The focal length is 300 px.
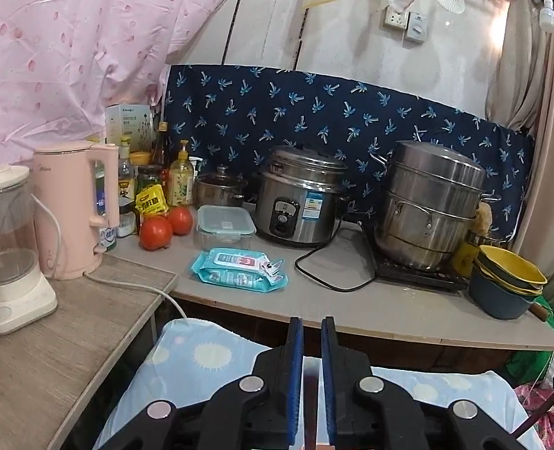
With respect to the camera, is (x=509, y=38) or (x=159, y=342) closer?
(x=159, y=342)

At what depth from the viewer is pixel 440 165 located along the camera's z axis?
2.107 feet

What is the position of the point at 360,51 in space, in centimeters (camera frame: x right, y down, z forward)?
(29.7, -67.3, 99.0)

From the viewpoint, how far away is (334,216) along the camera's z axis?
2.890 ft

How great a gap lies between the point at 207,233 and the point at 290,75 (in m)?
0.621

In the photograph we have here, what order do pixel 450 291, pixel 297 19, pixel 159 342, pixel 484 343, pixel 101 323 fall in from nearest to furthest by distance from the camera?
pixel 101 323 < pixel 159 342 < pixel 484 343 < pixel 450 291 < pixel 297 19

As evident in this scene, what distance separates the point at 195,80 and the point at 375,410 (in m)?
1.164

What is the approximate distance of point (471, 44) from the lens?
89.9cm

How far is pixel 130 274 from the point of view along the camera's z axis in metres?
0.539

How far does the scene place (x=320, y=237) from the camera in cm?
86.2

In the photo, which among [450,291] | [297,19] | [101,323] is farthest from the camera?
[297,19]

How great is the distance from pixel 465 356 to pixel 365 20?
123.2 cm

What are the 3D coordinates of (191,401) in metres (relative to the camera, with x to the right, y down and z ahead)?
(-0.123, 0.233, 0.346)

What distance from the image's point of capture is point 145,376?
14.59 inches

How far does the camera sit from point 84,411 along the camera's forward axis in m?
0.279

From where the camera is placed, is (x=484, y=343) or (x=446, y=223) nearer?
(x=484, y=343)

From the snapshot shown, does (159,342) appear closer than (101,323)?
No

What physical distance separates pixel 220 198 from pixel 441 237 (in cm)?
67.8

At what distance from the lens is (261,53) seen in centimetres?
104.0

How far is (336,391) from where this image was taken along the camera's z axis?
2.85 inches

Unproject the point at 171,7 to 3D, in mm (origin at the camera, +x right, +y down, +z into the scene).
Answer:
(-358, -697, 742)

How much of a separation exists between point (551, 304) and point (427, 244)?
943 millimetres

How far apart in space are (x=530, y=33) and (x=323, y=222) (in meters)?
1.160
